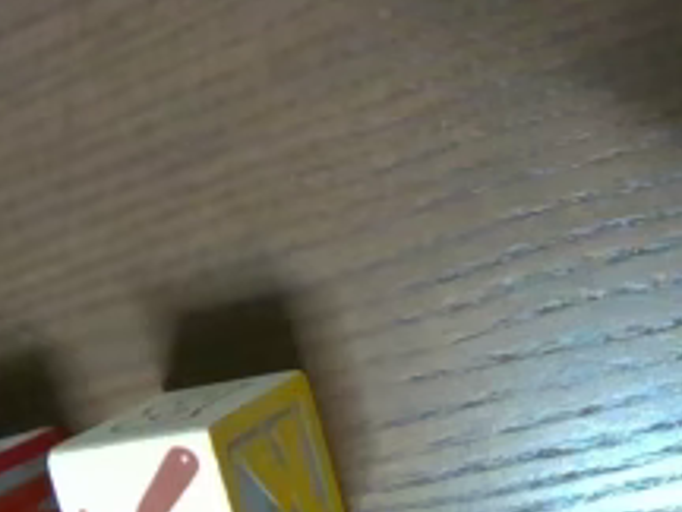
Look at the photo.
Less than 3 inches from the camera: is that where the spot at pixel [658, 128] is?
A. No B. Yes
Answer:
A.
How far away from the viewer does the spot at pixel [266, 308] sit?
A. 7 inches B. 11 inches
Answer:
A.
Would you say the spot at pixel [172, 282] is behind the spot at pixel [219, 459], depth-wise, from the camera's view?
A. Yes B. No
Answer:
A.
